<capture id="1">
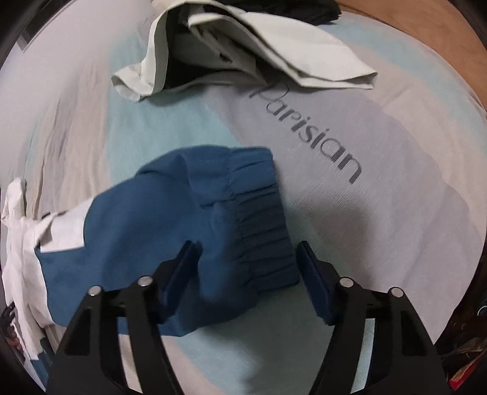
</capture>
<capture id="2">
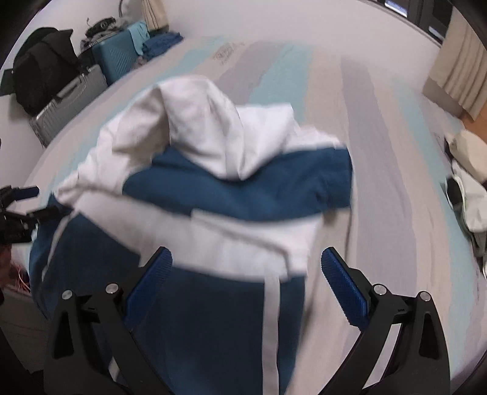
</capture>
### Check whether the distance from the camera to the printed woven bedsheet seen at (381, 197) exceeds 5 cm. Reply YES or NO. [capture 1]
YES.

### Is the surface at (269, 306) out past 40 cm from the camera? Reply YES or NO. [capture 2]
NO.

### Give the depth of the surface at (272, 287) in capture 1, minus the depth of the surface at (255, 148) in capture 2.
-13.6 cm.

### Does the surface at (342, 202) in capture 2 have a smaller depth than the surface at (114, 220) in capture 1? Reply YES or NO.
NO.

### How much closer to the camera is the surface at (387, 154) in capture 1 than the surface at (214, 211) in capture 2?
9.0 cm.

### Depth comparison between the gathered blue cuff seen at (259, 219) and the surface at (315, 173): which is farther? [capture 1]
The surface at (315, 173).

